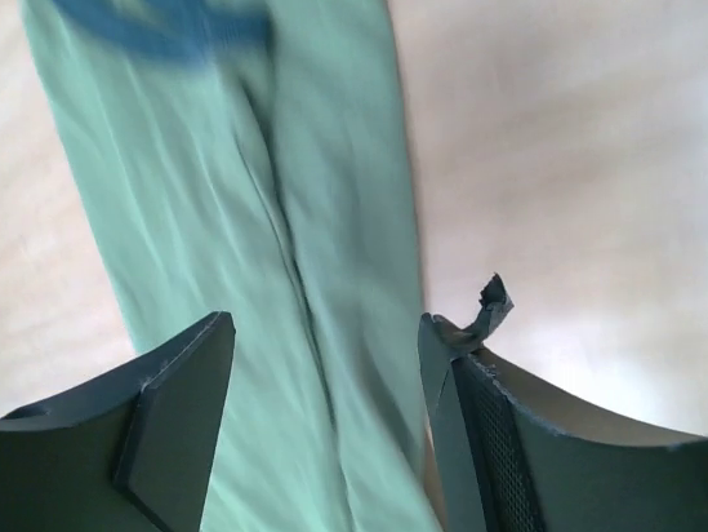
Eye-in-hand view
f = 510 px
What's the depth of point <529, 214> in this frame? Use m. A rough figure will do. Looks like 0.19 m.
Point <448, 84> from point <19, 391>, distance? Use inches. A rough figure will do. Looks like 17 in.
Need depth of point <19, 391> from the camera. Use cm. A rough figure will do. I'd estimate 42 cm.
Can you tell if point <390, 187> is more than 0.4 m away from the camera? No
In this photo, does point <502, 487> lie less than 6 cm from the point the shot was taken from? No
